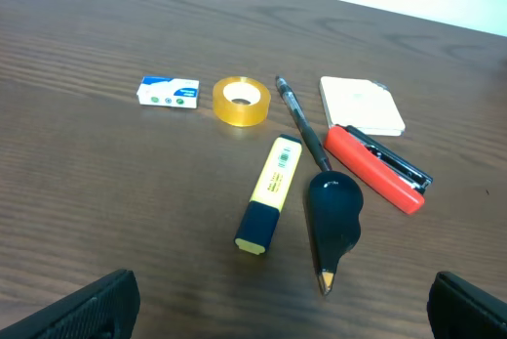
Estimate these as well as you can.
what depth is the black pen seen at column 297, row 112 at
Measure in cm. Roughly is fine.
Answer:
32 centimeters
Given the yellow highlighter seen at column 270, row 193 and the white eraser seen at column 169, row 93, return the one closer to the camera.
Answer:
the yellow highlighter
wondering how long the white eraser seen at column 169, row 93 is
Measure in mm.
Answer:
54 millimeters
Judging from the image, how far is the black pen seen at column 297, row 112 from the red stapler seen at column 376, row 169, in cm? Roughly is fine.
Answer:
10 centimeters
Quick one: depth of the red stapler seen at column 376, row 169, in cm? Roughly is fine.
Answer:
27 centimeters
